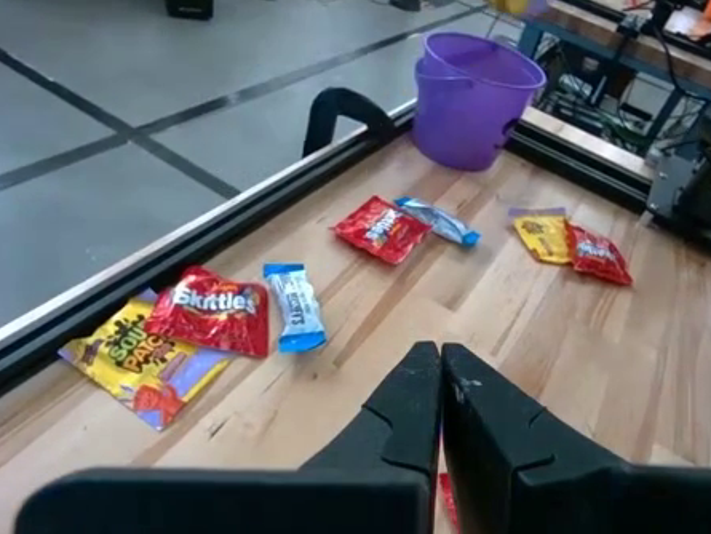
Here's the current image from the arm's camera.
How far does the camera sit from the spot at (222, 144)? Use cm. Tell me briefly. Close to 217.1 cm.
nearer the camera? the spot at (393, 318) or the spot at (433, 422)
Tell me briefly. The spot at (433, 422), by the look of it.
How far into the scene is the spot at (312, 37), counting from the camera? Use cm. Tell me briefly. Looks like 327.2 cm.
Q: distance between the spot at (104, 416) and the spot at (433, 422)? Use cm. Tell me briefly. About 29.5 cm apart.
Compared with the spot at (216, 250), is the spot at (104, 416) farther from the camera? No.
